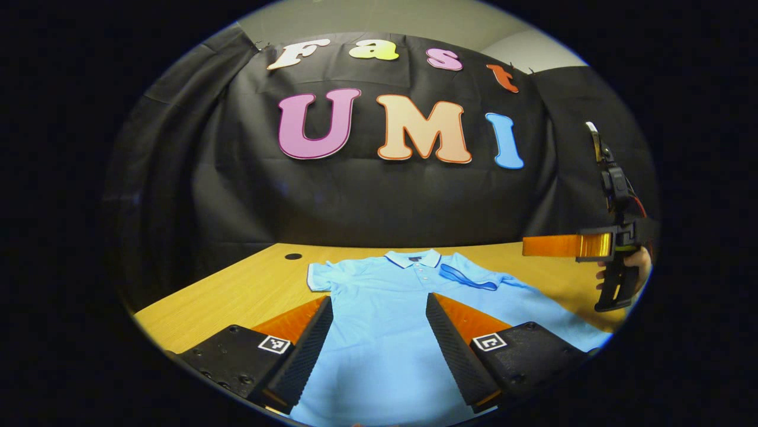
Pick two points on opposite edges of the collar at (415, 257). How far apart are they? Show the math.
Actual size: about 14.3 cm
Opposite edges: (389, 259), (440, 257)
Size in the image = sqrt((440 - 389)^2 + (259 - 257)^2) = 51 px
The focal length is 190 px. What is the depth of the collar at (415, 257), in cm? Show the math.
Distance from the camera = focal length * actual size / size in the image = 190 * 14.3 / 51 = 53.3 cm
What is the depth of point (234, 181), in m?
0.562
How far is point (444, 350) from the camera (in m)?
0.081
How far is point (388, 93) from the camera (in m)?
0.540
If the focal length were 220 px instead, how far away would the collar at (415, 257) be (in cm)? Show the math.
Distance from the camera = focal length * actual size / size in the image = 220 * 14.3 / 51 = 61.7 cm
